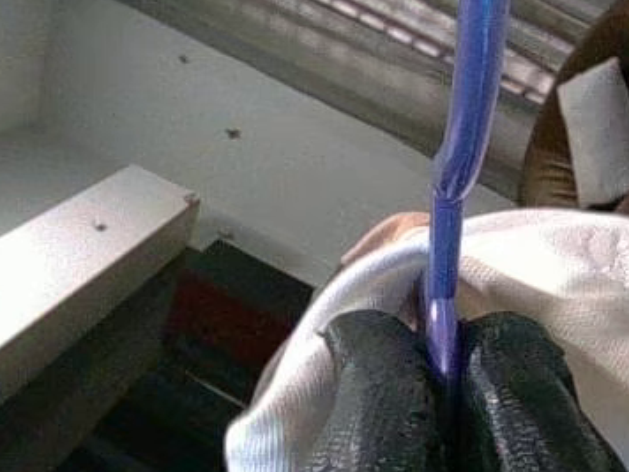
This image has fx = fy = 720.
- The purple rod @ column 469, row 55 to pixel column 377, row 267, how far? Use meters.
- roughly 0.046 m
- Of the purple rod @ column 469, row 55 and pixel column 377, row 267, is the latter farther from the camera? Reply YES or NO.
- YES
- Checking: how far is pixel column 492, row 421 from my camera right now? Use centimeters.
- roughly 6.9 cm
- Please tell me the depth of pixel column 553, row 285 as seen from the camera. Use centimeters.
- roughly 11.3 cm
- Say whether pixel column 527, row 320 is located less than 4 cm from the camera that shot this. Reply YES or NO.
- NO
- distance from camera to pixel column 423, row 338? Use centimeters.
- roughly 9.0 cm
